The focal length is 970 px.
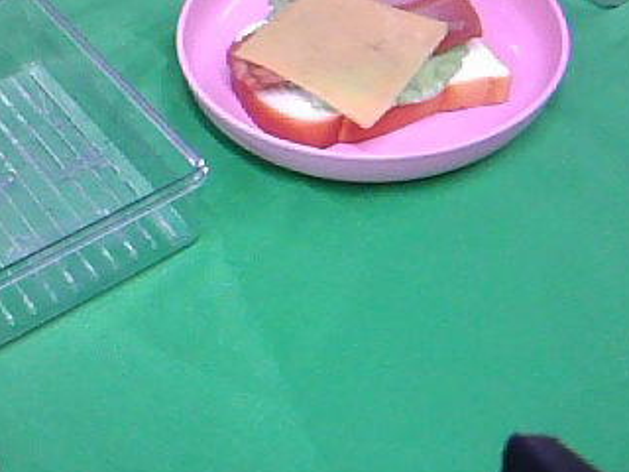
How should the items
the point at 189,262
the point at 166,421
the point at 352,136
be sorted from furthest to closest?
the point at 352,136 > the point at 189,262 > the point at 166,421

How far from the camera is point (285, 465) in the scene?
0.393 metres

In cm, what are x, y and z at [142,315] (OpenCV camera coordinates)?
(-7.9, 3.7, 44.0)

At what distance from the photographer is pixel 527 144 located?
0.520 m

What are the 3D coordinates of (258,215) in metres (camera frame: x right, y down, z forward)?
(-0.028, -0.010, 0.483)

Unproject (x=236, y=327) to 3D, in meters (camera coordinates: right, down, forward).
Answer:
(-0.035, 0.042, 0.437)

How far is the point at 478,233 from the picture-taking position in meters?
0.478

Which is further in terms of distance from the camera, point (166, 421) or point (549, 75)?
point (549, 75)

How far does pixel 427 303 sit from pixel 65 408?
6.63 inches

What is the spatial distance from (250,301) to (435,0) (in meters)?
0.209

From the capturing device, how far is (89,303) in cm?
44.4

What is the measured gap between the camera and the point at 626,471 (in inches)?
15.64

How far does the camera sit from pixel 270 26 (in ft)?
1.751

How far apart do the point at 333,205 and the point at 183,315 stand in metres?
0.098

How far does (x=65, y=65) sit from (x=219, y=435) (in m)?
0.237

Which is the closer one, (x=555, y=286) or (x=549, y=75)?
(x=555, y=286)

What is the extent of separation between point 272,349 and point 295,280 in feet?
0.134

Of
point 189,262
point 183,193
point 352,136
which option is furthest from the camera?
point 352,136

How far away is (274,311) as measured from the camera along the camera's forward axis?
444 millimetres

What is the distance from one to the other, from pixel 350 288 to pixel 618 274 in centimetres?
12.4

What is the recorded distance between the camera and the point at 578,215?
487 mm

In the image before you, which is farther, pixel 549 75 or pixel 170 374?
pixel 549 75

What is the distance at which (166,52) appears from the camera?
566 millimetres
